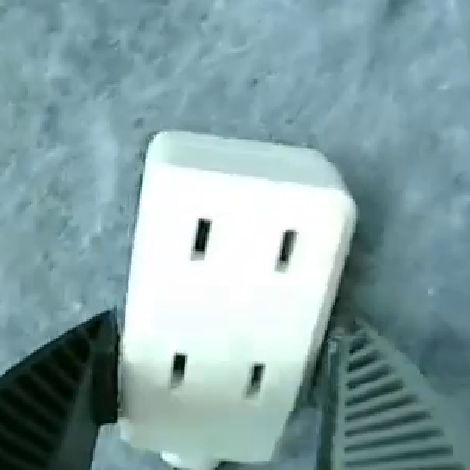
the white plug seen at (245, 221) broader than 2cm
yes
